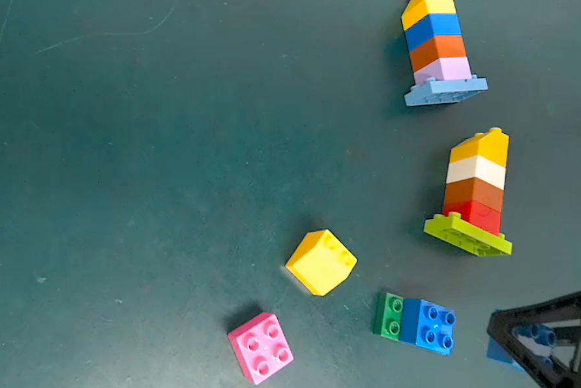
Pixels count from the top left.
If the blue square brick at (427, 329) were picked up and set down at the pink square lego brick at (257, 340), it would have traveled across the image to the left.
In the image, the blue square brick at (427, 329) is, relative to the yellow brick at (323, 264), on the right.
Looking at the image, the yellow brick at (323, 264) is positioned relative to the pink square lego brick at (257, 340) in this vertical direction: up.
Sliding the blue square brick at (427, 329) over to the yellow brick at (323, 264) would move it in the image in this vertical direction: up.
